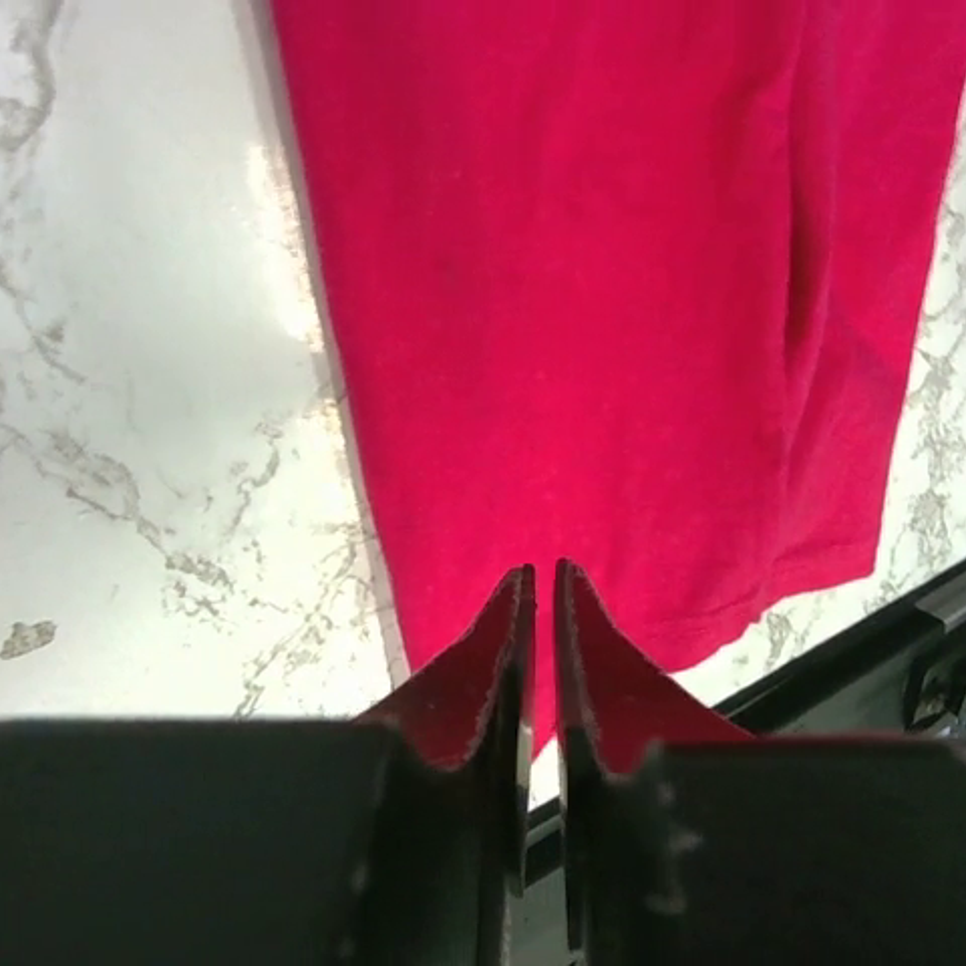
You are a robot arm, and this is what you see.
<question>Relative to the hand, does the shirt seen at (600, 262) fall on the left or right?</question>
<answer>Right</answer>
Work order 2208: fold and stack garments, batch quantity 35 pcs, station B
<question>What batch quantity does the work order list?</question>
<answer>35 pcs</answer>
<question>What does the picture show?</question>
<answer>A dark two-finger gripper over a red cloth garment laid on a white marble-patterned surface.</answer>
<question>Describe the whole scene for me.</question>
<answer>A piece of red fabric, possibly a shirt, lies mostly flat with a few folds on a white surface with grey marble-like veining. Two dark gripper fingers reach in from the bottom of the frame, their tips over the cloth. A dark edge with some grey and black hardware shows at the lower right.</answer>
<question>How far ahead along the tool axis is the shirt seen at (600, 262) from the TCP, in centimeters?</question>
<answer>8.9 cm</answer>
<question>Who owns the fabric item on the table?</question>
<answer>Can't tell from a photo.</answer>
